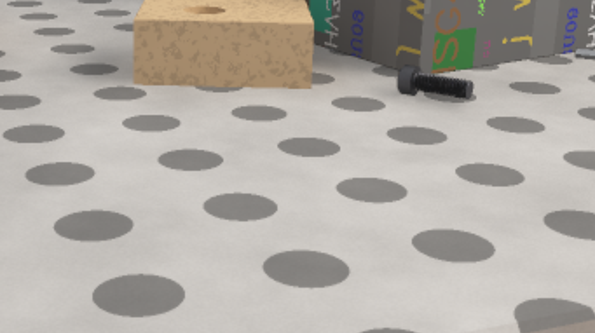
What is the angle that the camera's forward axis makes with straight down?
About 71 degrees.
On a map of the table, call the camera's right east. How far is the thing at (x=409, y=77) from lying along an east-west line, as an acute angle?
About 30 degrees.
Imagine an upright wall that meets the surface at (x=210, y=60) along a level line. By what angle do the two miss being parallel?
About 0 degrees.
